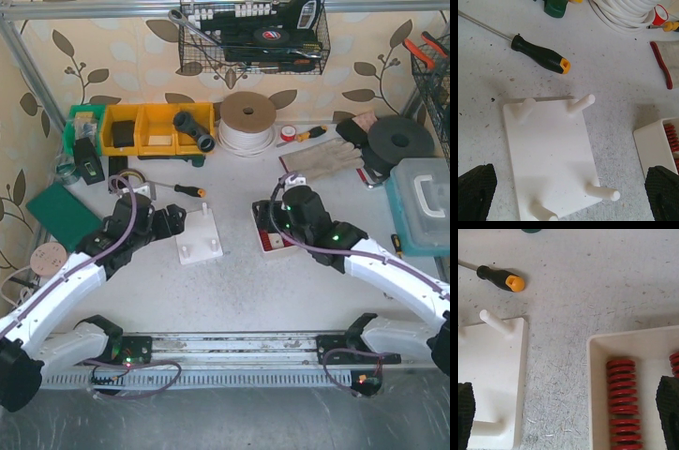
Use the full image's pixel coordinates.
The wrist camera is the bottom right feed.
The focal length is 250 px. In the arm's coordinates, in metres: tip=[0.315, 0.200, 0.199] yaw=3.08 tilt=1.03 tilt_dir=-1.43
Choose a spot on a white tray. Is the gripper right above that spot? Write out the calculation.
White tray: at (653, 339)
Where the gripper would land: (618, 425)
Gap right in the picture ≈ 0.042 m
Gap up in the picture ≈ 0.068 m
Picture right, in the arm's axes = (cos(yaw), sin(yaw)) = (cos(3.08), sin(3.08)) = (-0.998, 0.062)
Picture up, in the arm's axes = (-sin(yaw), cos(yaw)) = (-0.062, -0.998)
Move = gap right × picture right + gap up × picture up = 0.042 × (-0.998, 0.062) + 0.068 × (-0.062, -0.998) = (-0.046, -0.065) m
New position = tip + move = (0.315, 0.200) + (-0.046, -0.065) = (0.269, 0.135) m
Length of the move = √((-0.046)² + (-0.065)²) = 0.080 m
Lined up (within 0.02 m)? 0.080 ≥ 0.02, so no
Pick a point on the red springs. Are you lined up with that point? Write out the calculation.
Red springs: at (622, 406)
Where the gripper would land: (618, 425)
Gap right in the picture ≈ 0.005 m
Gap up in the picture ≈ 0.014 m
Picture right, in the arm's axes = (cos(yaw), sin(yaw)) = (cos(3.08), sin(3.08)) = (-0.998, 0.062)
Picture up, in the arm's axes = (-sin(yaw), cos(yaw)) = (-0.062, -0.998)
Move = gap right × picture right + gap up × picture up = 0.005 × (-0.998, 0.062) + 0.014 × (-0.062, -0.998) = (-0.006, -0.014) m
New position = tip + move = (0.315, 0.200) + (-0.006, -0.014) = (0.309, 0.186) m
Length of the move = √((-0.006)² + (-0.014)²) = 0.015 m
Lined up (within 0.02 m)? 0.015 < 0.02, so yes
